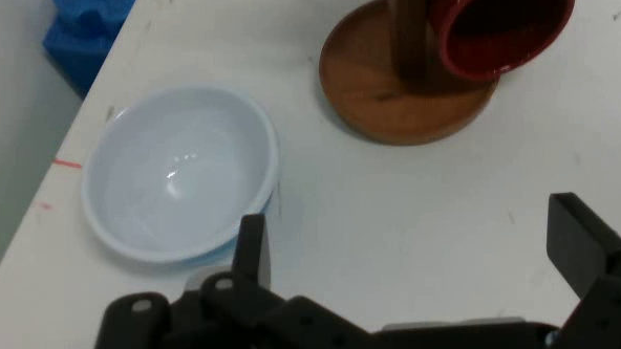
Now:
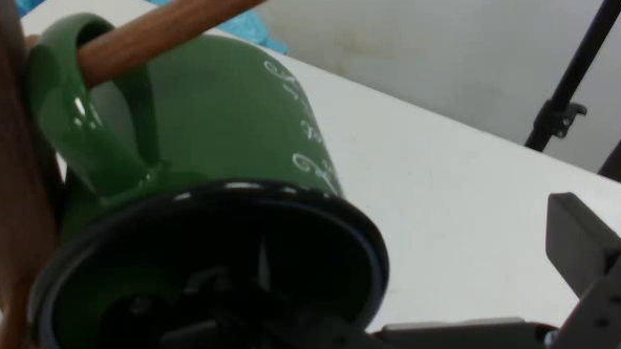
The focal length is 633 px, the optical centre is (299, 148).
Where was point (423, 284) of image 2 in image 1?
out of view
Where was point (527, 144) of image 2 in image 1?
out of view
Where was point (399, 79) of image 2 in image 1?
out of view
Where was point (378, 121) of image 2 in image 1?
out of view
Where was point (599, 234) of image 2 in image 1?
on the gripper
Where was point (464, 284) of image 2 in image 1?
out of view
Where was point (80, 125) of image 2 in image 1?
out of view
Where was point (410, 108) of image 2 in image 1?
out of view
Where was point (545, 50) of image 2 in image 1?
out of view
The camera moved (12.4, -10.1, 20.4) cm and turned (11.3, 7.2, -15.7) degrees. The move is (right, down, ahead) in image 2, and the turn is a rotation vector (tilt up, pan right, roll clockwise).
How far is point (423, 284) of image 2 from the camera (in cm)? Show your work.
Same point in image 1: out of view, so can't triangulate
Depth by eye: about 42.5 cm
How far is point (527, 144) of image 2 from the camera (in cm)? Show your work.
Same point in image 1: out of view, so can't triangulate
Depth by eye: about 75.3 cm
